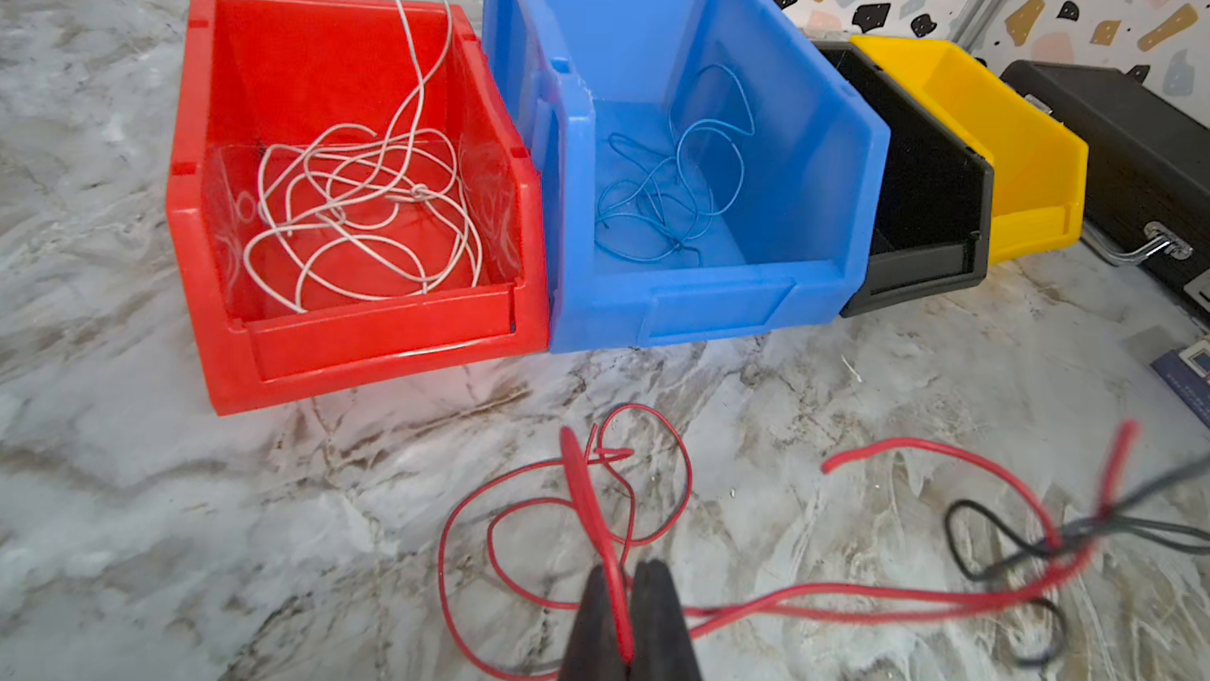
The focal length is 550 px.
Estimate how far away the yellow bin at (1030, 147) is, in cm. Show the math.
Physical size ≈ 18.2 cm
Opposite edges: (936, 40), (1064, 247)
Size in the image = √((1064 − 936)² + (247 − 40)²) = 243 px
Depth = focal length × physical size ÷ size in the image = 550 × 18.2 ÷ 243 = 41.2 cm
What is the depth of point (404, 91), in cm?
30.3
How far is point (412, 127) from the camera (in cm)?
31.9
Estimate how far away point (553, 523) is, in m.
0.212
